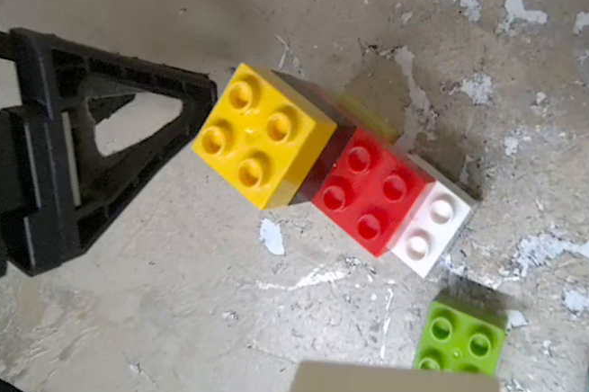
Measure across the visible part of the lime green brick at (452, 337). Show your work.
True size ≈ 3.1 cm
Edge pixels: (424, 330), (500, 351)
Size in the image = √((500 - 424)² + (351 - 330)²) = 79 px
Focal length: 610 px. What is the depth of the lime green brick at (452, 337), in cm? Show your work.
Depth = focal length · true size / size in the image = 610 · 3.1 / 79 = 23.9 cm
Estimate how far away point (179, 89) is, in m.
0.225
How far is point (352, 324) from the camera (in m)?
0.279
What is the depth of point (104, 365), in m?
0.317
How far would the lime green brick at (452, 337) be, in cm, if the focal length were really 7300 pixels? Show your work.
Depth = focal length · true size / size in the image = 7300 · 3.1 / 79 = 286.5 cm
